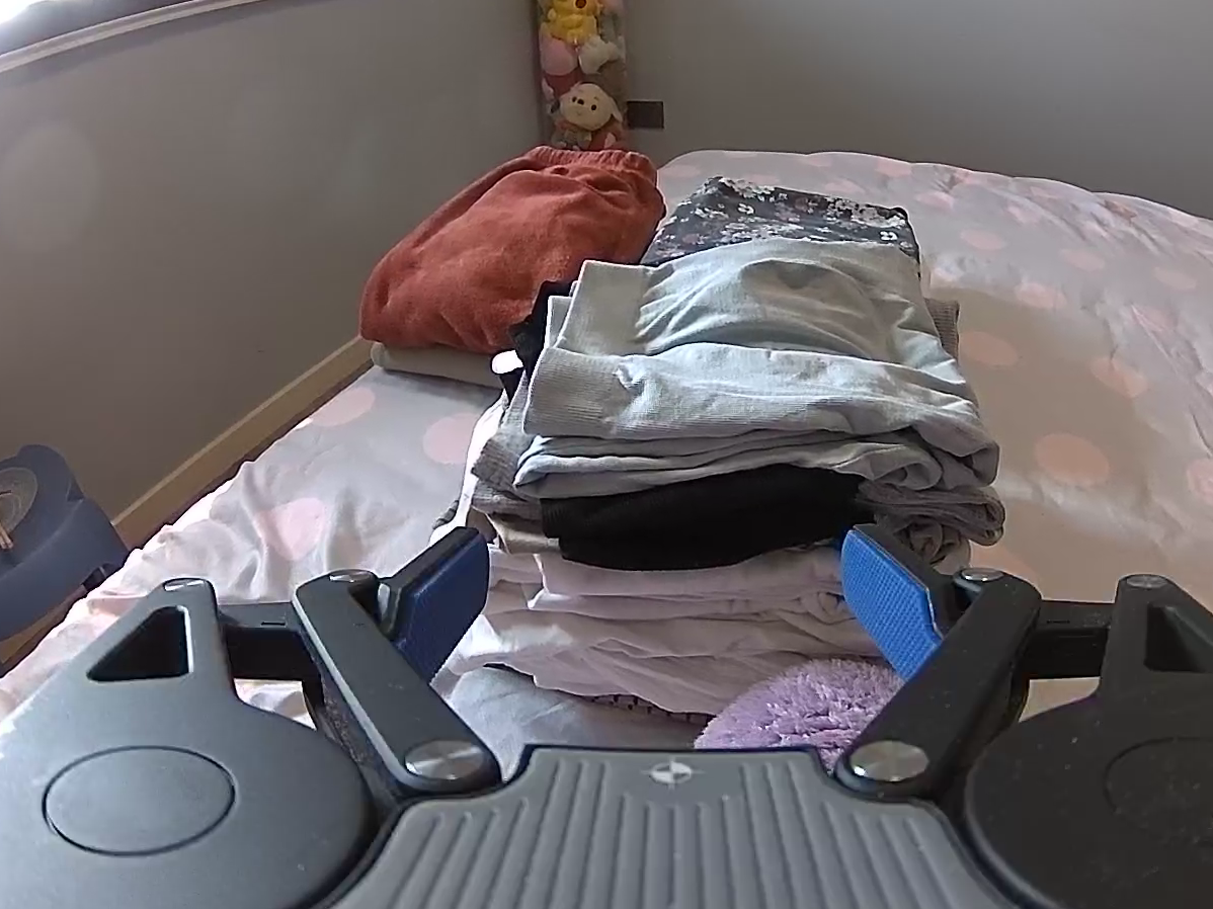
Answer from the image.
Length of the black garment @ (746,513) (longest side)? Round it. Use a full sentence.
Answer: The maximum extent of the black garment @ (746,513) is roughly 13 centimeters.
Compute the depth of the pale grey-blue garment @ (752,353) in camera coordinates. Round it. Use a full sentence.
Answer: The camera sees the pale grey-blue garment @ (752,353) at a depth of 35 centimeters.
